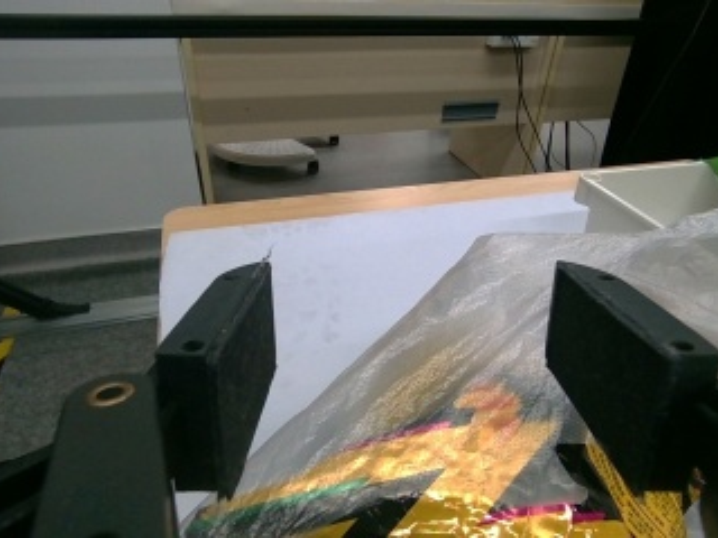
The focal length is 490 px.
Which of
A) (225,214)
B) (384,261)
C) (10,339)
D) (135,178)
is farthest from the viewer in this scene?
(135,178)

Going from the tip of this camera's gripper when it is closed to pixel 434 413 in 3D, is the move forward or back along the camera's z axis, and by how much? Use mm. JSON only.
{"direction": "forward", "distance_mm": 43}

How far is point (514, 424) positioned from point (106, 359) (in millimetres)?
1222

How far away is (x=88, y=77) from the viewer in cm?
123.2

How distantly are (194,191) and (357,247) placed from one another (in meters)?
1.16

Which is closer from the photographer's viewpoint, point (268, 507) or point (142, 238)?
point (268, 507)

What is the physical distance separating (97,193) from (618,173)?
54.44 inches

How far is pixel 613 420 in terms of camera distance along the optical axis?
80mm

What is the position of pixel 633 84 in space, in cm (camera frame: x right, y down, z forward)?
(82.8, -55.8, 145.1)

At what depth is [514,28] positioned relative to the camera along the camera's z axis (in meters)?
1.26

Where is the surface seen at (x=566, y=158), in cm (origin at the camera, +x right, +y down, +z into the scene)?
(82.4, -44.1, 192.2)

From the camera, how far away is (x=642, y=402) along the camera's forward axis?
7.2cm

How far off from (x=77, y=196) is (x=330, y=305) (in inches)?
50.52

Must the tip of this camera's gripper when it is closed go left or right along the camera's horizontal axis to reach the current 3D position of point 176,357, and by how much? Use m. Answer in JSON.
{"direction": "left", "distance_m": 0.036}

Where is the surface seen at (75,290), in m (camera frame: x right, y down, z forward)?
(-0.798, 0.060, 1.368)

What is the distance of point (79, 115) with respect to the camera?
1274 mm

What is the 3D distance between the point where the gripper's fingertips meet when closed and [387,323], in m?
0.27

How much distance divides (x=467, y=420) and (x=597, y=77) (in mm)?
1879

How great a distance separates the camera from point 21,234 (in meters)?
1.40

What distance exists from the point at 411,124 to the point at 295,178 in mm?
597

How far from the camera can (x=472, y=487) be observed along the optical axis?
13.6 cm

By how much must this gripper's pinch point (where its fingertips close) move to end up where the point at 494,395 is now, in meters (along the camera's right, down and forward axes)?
(0.034, 0.034, 0.046)

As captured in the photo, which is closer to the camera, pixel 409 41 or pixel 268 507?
pixel 268 507

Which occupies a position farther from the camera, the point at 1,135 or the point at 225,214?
the point at 1,135

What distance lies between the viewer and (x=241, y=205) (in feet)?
1.86

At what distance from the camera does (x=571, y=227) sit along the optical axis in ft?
1.71

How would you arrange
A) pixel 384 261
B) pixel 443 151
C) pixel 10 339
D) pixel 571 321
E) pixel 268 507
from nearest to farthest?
pixel 571 321 → pixel 268 507 → pixel 384 261 → pixel 10 339 → pixel 443 151
